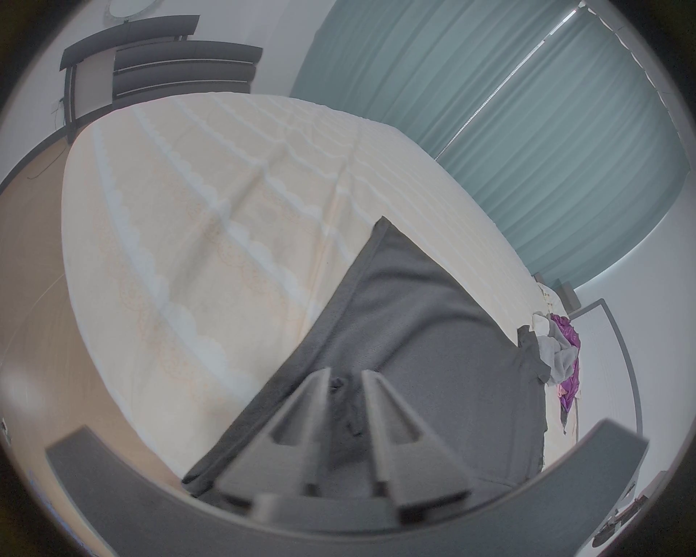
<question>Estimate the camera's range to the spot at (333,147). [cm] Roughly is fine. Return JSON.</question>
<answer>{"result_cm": 31}</answer>
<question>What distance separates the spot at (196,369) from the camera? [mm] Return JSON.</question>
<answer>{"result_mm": 85}</answer>
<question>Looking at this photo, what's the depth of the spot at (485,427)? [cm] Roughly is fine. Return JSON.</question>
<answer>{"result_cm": 16}</answer>
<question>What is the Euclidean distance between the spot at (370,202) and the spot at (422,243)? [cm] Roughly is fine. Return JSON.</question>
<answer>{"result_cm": 10}</answer>
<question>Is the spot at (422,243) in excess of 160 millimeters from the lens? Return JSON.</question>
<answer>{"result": true}</answer>
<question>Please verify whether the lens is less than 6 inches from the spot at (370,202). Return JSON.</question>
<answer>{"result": false}</answer>
